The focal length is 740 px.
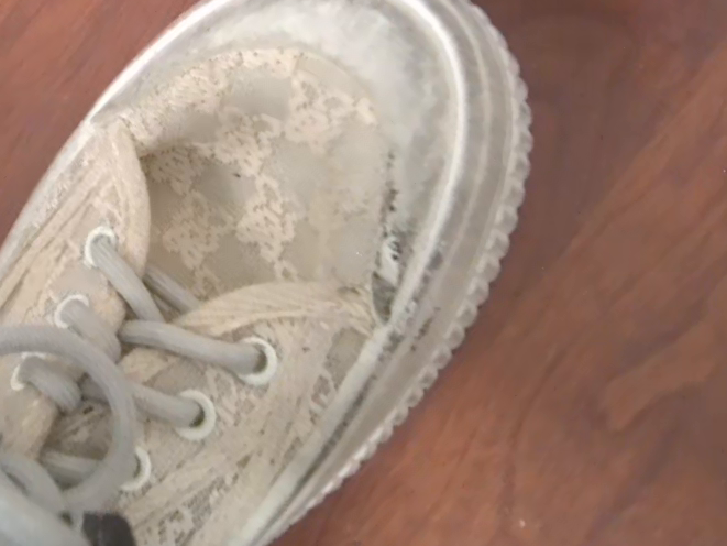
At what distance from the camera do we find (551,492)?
0.622 ft

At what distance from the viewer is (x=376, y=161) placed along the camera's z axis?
152mm

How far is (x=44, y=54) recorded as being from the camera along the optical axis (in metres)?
0.214

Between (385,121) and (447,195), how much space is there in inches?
0.66

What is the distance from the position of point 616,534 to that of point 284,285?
0.274ft

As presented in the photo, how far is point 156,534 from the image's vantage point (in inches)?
5.73

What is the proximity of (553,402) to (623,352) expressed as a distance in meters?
0.017

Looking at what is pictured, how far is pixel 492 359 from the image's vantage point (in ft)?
0.632

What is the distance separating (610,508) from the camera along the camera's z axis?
7.41 inches

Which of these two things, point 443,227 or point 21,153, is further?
point 21,153

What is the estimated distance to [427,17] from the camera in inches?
6.00

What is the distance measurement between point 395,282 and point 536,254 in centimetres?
5.3

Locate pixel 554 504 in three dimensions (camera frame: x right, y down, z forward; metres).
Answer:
(0.035, 0.043, 0.189)

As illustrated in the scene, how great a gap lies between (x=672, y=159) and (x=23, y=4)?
0.589 ft

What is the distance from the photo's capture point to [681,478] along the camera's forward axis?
0.188 m

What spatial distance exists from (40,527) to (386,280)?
8.2 cm

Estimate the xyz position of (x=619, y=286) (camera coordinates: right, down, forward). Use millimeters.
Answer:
(50, 1, 192)

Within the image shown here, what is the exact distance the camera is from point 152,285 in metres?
0.155

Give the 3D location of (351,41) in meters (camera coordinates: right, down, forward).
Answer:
(-0.002, -0.042, 0.151)
